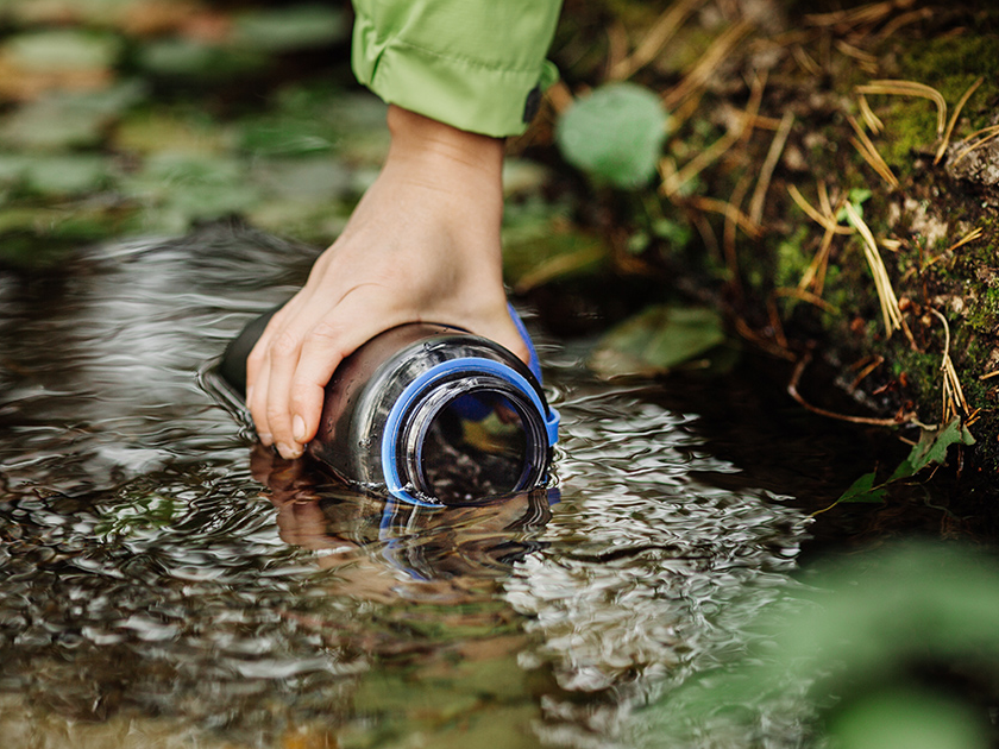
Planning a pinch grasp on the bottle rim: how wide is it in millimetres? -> 72 millimeters
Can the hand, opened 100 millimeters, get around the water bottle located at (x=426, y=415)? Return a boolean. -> true
